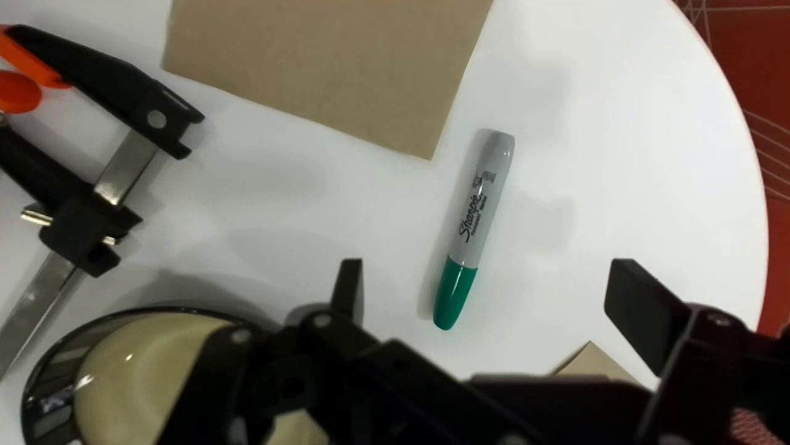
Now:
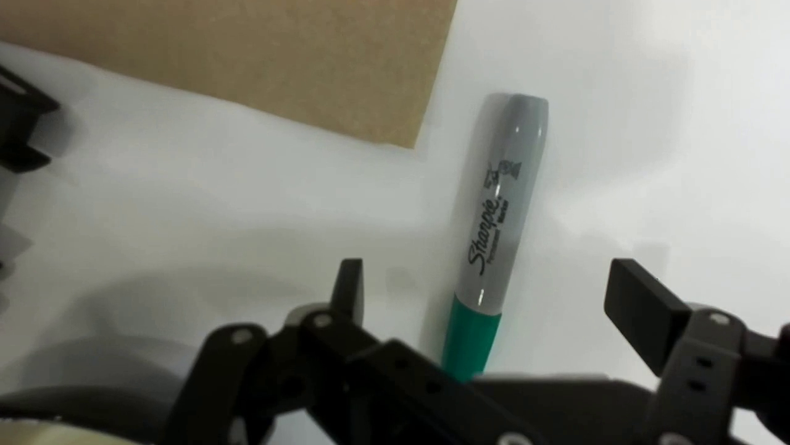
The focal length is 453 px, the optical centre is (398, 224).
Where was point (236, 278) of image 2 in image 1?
[303, 237]
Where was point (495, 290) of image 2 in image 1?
[475, 252]
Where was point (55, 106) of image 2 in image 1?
[202, 118]
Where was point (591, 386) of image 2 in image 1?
on the gripper
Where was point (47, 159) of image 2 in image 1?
[189, 151]
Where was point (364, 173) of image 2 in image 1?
[396, 173]
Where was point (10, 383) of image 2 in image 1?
[129, 306]
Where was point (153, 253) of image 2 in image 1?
[249, 217]
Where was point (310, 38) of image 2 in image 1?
[371, 87]
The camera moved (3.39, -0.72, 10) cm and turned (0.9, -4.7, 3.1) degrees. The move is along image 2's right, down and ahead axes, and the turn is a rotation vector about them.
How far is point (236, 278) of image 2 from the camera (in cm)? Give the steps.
Same point in image 1: (303, 237)
Lens distortion: small
Corrected for the turn = (303, 237) rotated by (-0.9, 4.7, -3.1) degrees = (342, 248)
Disparity in x = 342 − 236 = 106 px
Pixels from centre = 342 − 398 = -56 px
Depth = (focal length × move right − pixels from centre × move ahead) / disparity = (453 × 3.39 − (-56) × 10) / 106 = (1535.67 − (-560)) / 106 = 2095.67 / 106 = 19.8 cm
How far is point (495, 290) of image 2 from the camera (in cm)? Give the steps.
Same point in image 1: (475, 252)
Lens distortion: small
Corrected for the turn = (475, 252) rotated by (-0.9, 4.7, -3.1) degrees = (516, 254)
Disparity in y = 254 − 290 = -36 px
Pixels from centre = 254 − 224 = 30 px
Depth = (focal length × move down − pixels from centre × move ahead) / disparity = (453 × (-0.72) − 30 × 10) / (-36) = (-326.16 − 300) / (-36) = -626.16 / (-36) = 17.4 cm
